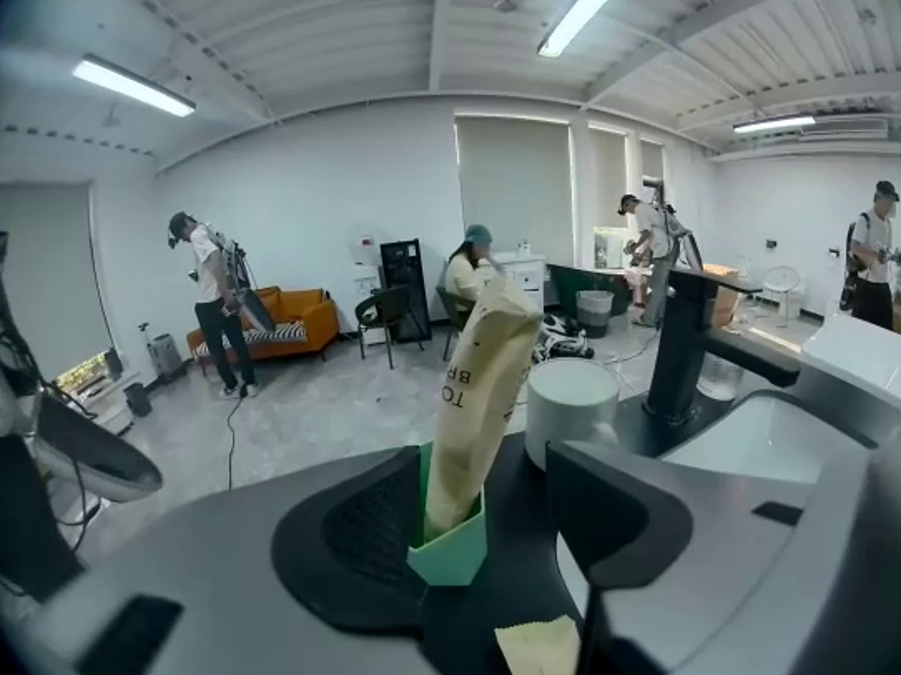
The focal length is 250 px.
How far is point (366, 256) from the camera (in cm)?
236.4
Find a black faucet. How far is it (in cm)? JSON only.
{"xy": [689, 335], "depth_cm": 22.2}
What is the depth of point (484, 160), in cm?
262.4
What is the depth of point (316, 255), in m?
2.41
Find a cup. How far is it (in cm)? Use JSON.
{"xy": [571, 403], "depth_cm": 18.1}
